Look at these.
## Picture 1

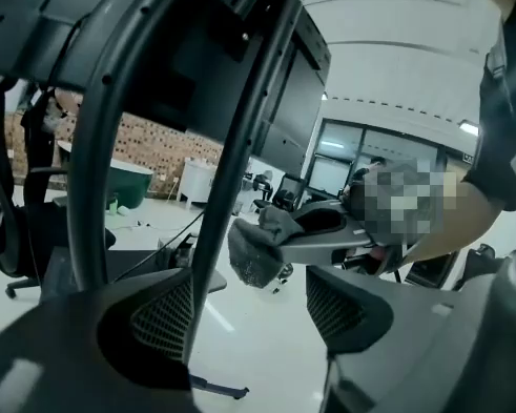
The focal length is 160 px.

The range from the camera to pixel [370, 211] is 15.3 cm.
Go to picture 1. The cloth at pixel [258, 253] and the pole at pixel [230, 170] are 16.0 cm apart.
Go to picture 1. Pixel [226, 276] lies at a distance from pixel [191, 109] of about 141.2 cm.
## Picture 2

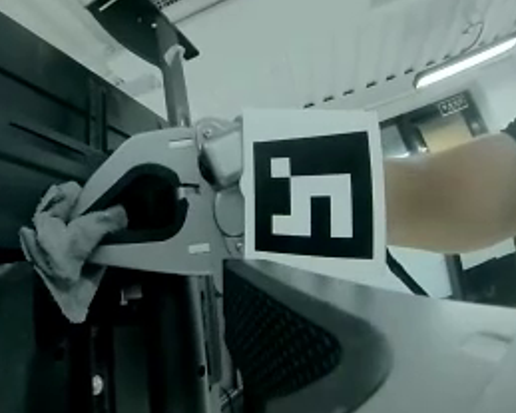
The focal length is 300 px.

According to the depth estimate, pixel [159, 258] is 18.7 cm from the camera.
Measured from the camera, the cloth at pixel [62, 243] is 15.9 cm away.
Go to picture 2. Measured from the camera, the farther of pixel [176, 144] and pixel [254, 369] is pixel [176, 144].
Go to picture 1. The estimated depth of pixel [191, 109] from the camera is 25.2 cm.
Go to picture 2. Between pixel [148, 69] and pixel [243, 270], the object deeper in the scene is pixel [148, 69].
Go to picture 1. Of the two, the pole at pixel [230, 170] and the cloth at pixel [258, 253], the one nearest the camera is the cloth.
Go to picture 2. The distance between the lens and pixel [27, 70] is 26.0 cm.
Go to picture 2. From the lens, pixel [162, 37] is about 44.2 cm away.
